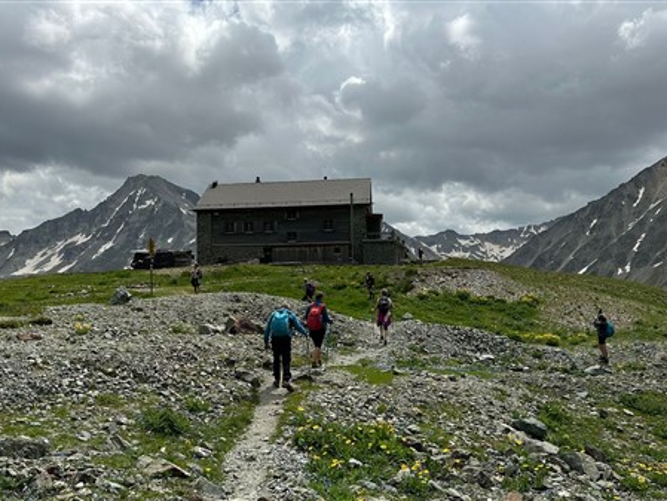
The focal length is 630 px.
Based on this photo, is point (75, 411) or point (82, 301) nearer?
point (75, 411)

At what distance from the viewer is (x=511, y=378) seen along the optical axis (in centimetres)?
2988

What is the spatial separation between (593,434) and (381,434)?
8614 mm

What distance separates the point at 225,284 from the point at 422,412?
150 ft

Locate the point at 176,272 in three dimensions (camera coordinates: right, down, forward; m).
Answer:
(-19.27, 2.75, 75.97)

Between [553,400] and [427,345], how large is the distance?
553 inches

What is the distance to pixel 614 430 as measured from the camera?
23.1 meters

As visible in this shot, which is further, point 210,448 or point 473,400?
point 473,400

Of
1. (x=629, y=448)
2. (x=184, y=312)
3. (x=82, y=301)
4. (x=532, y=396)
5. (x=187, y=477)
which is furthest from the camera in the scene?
(x=82, y=301)

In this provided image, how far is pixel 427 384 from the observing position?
2538cm

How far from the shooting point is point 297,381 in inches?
1006

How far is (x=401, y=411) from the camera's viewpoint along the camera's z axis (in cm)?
2125

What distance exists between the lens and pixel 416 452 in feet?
58.3

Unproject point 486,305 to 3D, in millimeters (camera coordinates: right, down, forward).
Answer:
(14196, 5129, 59025)

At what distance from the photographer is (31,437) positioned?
50.0 feet

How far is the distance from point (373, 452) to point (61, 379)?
35.0 feet

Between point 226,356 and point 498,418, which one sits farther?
point 226,356

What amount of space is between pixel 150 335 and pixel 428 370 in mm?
14272

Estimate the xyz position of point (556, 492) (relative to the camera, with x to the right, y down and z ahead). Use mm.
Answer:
(5561, 6059, 15946)

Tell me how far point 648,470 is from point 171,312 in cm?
3066

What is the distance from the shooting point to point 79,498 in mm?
12218

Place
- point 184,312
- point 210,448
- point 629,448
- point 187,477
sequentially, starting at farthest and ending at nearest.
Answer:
point 184,312 → point 629,448 → point 210,448 → point 187,477

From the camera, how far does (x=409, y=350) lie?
3729cm
